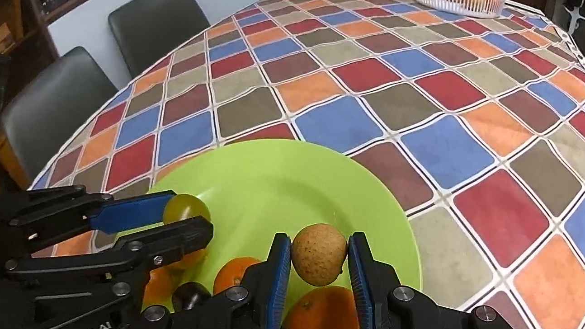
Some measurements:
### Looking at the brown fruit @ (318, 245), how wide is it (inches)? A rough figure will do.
Approx. 1 inch.

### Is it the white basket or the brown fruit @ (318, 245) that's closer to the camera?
The brown fruit.

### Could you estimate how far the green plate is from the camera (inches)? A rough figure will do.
Approx. 8 inches.

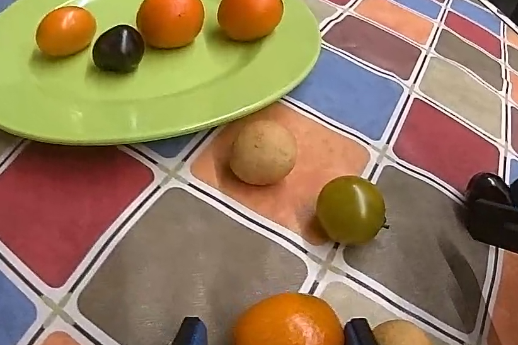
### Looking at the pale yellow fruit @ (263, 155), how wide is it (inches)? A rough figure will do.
Approx. 1 inch.

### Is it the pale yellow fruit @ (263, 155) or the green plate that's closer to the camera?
The pale yellow fruit.

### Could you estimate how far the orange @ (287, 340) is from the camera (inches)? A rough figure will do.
Approx. 4 inches.

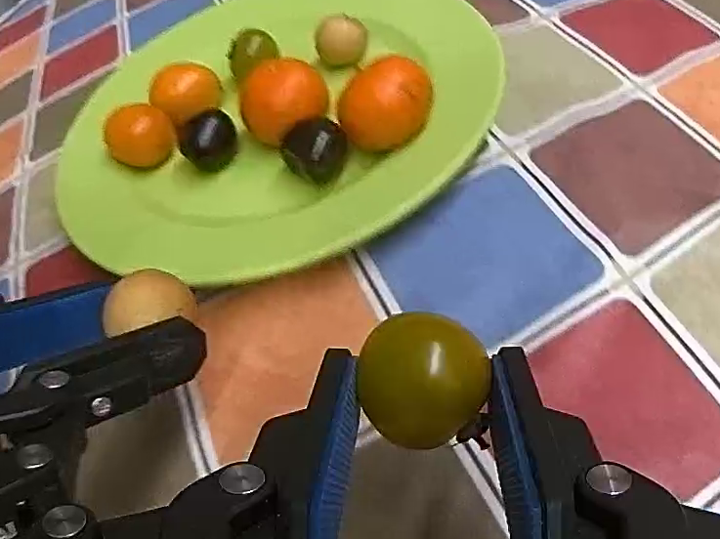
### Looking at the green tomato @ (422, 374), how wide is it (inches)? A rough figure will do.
Approx. 1 inch.

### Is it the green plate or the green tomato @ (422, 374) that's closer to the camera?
The green tomato.

